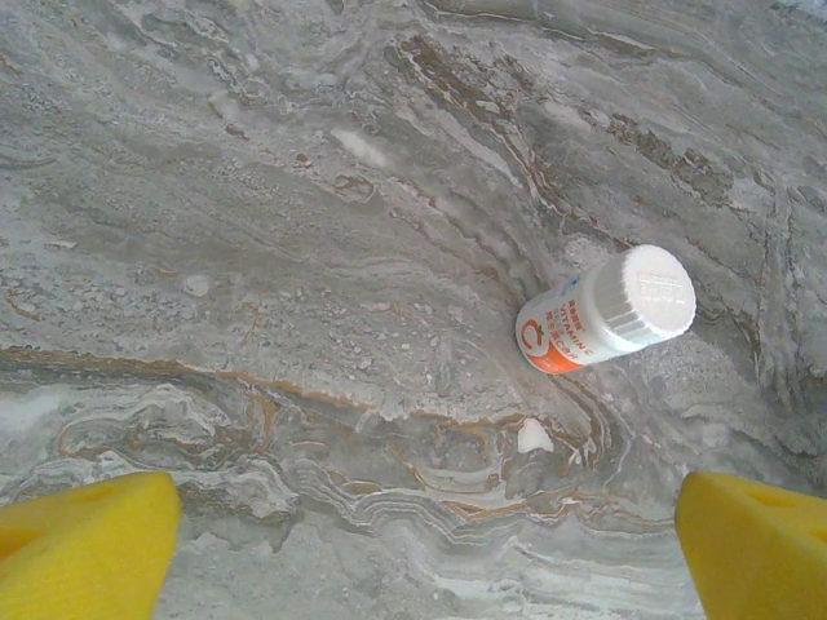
Give me a length estimate for the bottle at [633, 302]. Roughly is fine. Tell me briefly.
Roughly 9 centimetres at its longest.
Let me know the depth of the bottle at [633, 302]. Roughly is fine. Answer in a sentence.
It's 20 centimetres away.
How wide is the bottle at [633, 302] from the gripper's point of view? Roughly is fine. Tell me briefly.
4 centimetres or so.
